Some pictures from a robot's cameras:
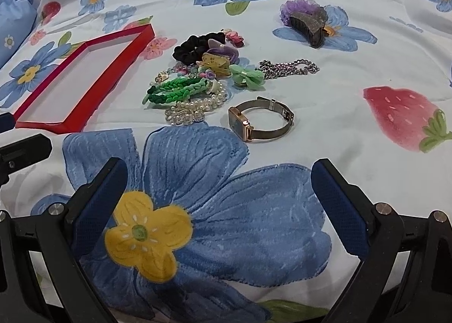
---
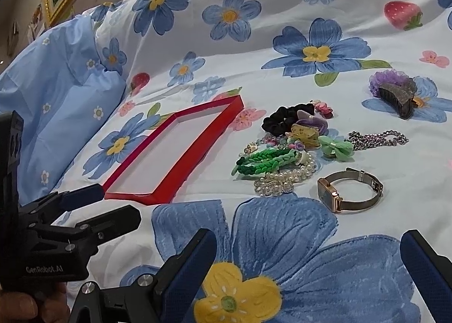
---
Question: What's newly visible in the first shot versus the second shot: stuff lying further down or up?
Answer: Down

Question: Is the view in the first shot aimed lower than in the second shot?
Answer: Yes

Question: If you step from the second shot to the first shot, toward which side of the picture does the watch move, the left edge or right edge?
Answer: Left edge

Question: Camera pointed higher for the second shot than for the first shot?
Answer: Yes

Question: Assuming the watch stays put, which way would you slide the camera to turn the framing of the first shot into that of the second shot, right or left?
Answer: Left

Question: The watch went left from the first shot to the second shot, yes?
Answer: No

